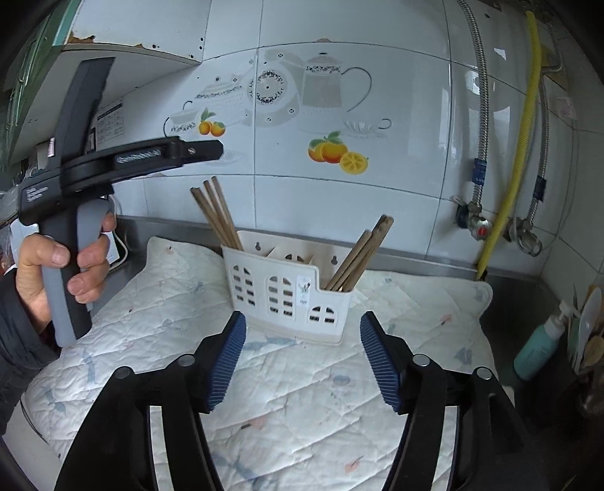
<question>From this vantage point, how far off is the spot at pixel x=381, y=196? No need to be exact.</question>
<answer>approximately 0.36m</answer>
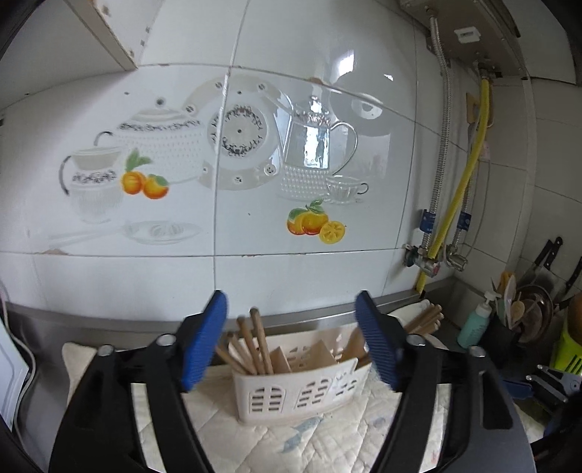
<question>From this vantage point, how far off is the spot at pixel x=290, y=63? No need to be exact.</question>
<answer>approximately 0.24m</answer>
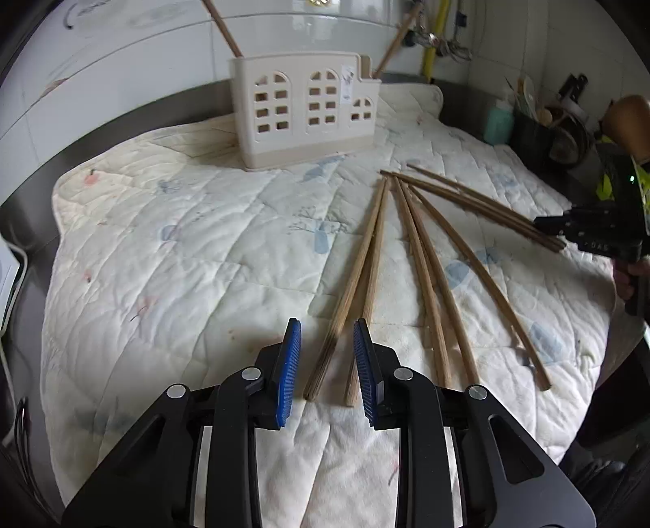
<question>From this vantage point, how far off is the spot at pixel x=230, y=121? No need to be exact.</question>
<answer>approximately 0.29m</answer>
